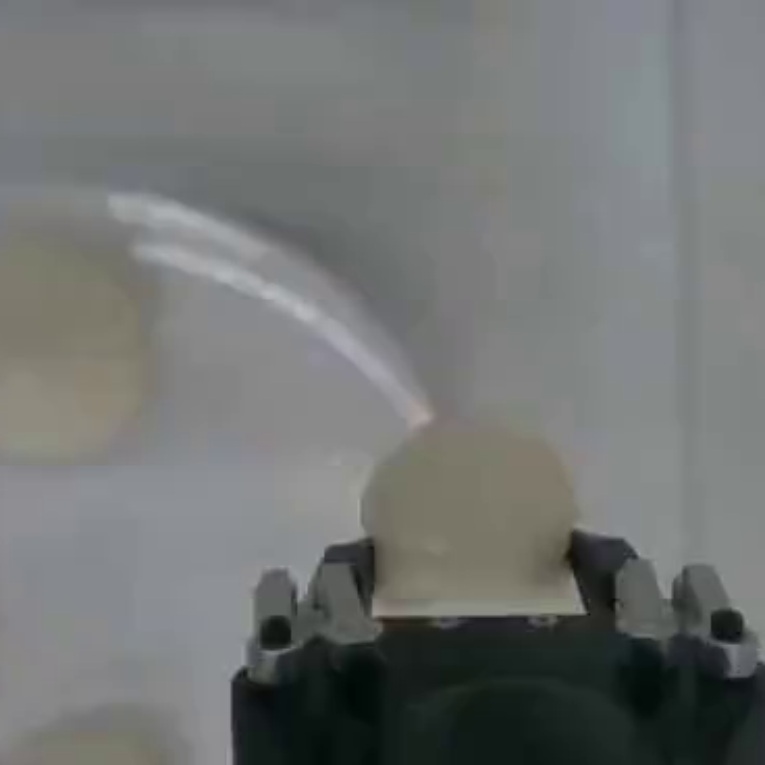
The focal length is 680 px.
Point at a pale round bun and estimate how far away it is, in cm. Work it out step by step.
Pixel: (21, 327)
Endpoints: (22, 246), (22, 460)
Apparent size = 460 − 246 = 214 px
Actual size ≈ 8.0 cm
Distance from the camera = focal length × actual size ÷ apparent size = 680 × 8.0 ÷ 214 = 25.4 cm
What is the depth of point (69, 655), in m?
0.263
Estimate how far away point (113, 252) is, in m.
0.257
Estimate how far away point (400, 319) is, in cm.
32.7
